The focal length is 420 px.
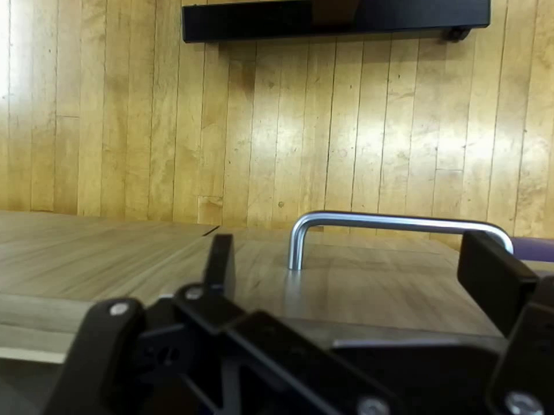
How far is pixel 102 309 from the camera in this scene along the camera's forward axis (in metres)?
0.107

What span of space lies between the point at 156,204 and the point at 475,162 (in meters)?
0.716

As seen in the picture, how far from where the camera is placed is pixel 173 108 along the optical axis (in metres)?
0.952

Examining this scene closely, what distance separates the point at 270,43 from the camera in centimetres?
92.6

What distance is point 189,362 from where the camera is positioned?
0.111m

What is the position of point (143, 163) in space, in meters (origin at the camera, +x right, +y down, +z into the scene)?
(-0.309, -0.102, 0.967)

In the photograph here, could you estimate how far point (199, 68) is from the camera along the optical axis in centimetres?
94.0

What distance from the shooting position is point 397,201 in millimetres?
937

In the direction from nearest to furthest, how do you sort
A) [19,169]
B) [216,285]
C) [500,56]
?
[216,285]
[500,56]
[19,169]

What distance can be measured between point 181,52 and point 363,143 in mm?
456

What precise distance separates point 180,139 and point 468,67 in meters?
0.647

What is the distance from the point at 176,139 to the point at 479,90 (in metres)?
0.670

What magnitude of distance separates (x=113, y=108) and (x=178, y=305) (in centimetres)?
95.6

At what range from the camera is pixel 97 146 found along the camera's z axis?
0.971m

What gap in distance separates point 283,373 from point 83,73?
1046 mm

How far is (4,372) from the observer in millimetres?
178

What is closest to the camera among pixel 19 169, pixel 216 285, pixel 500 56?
pixel 216 285

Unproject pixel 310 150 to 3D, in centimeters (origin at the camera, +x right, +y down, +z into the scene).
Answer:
(7.5, -12.7, 94.0)

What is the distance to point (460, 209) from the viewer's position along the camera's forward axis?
92.9 cm

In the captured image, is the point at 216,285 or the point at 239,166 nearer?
the point at 216,285

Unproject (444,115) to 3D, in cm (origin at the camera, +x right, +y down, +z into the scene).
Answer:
(36.1, -19.9, 91.5)

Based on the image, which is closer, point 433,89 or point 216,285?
point 216,285
